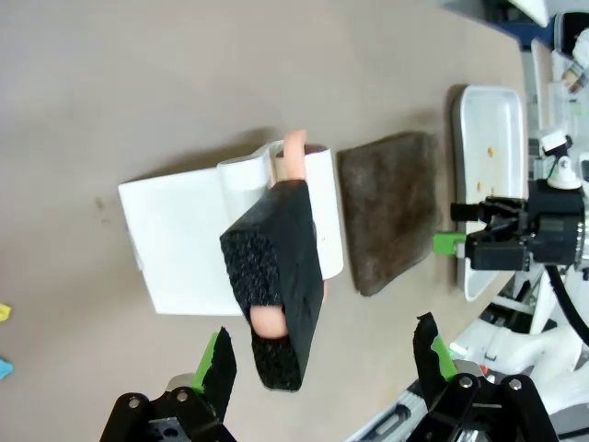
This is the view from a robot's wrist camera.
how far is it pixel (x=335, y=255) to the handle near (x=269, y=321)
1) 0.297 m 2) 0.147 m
2) 0.147 m

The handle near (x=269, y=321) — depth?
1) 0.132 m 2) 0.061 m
1) 0.132 m

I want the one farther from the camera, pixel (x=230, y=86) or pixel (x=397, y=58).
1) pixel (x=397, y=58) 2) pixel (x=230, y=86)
1) pixel (x=397, y=58)

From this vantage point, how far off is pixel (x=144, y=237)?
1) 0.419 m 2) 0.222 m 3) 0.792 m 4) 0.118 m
2) 0.222 m

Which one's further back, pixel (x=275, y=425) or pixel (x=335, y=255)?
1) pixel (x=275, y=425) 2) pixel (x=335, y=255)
1) pixel (x=275, y=425)

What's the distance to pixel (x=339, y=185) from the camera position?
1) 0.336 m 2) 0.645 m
1) 0.336 m

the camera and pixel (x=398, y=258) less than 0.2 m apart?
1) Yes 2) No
2) No

